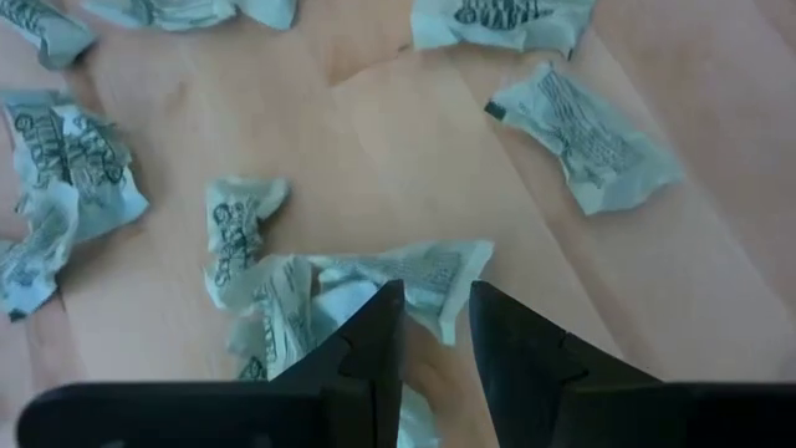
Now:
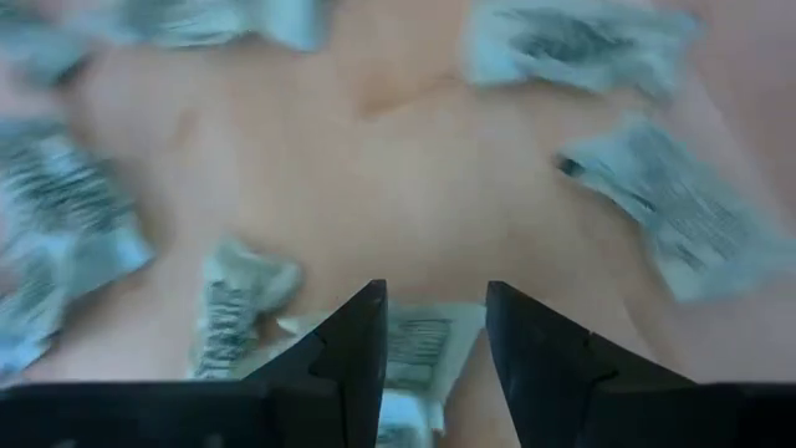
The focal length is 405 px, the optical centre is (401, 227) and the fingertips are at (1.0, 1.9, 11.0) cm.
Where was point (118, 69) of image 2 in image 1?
[122, 50]
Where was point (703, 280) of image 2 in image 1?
[606, 196]
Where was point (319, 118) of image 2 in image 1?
[294, 84]
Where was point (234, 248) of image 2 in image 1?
[230, 178]
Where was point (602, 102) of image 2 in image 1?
[522, 59]
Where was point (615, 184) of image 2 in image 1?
[534, 123]
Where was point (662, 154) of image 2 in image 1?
[570, 97]
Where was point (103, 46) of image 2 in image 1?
[109, 31]
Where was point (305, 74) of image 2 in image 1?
[281, 48]
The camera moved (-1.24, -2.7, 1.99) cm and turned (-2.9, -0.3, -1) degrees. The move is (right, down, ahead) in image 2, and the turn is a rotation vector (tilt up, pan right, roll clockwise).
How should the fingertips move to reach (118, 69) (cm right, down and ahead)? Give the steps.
Same point in image 1: (122, 50)
Lens distortion: small
Corrected for the turn = (122, 50) rotated by (2.9, 0.3, 1) degrees = (122, 21)
Shift in y = 21 − 69 = -48 px
Pixels from centre = 21 − 227 = -206 px
Depth = (focal length × move down − pixels from centre × move ahead) / shift = (405 × (-2.7) − (-206) × 1.99) / (-48) = (-1093.5 − (-409.94)) / (-48) = -683.56 / (-48) = 14.2 cm
Right of the camera ≈ -10.1 cm
Down from the camera ≈ -5.7 cm
From the fingertips = (right, down, depth) − fingertips = (-10.1, -5.7, 14.2) − (1.0, 1.9, 11.0) = (-11.1, -7.6, 3.2) cm
Between the fingers? no
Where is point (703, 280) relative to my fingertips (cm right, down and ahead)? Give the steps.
Same point in image 1: (606, 196)
Lens distortion: small
Corrected for the turn = (606, 196) rotated by (2.9, 0.3, 1) degrees = (610, 179)
Shift in y = 179 − 280 = -101 px
Pixels from centre = 179 − 227 = -48 px
Depth = (focal length × move down − pixels from centre × move ahead) / shift = (405 × (-2.7) − (-48) × 1.99) / (-101) = (-1093.5 − (-95.52)) / (-101) = -997.98 / (-101) = 9.9 cm
Right of the camera = (x − centre x) × depth / focal length = (703 − 401) × 9.9 / 405 = 7.4 cm
Down from the camera = (y − centre y) × depth / focal length = (280 − 227) × 9.9 / 405 = 1.3 cm
From the fingertips = (right, down, depth) − fingertips = (7.4, 1.3, 9.9) − (1.0, 1.9, 11.0) = (6.4, -0.6, -1.1) cm
Between the fingers? no
